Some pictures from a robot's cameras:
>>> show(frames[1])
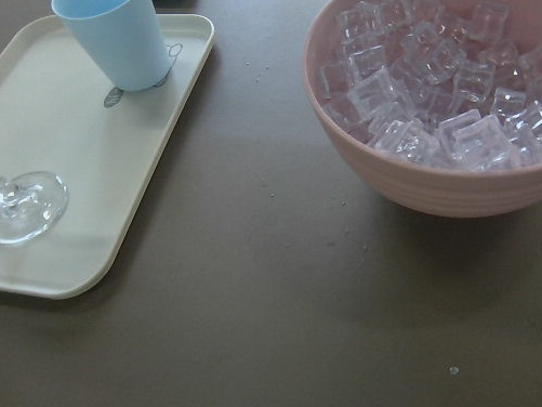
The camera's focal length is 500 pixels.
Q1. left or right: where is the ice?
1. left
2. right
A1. 2. right

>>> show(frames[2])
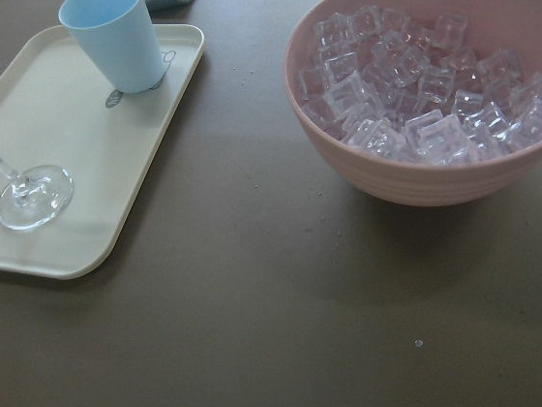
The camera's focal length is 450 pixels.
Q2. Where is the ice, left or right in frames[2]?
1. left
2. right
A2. 2. right

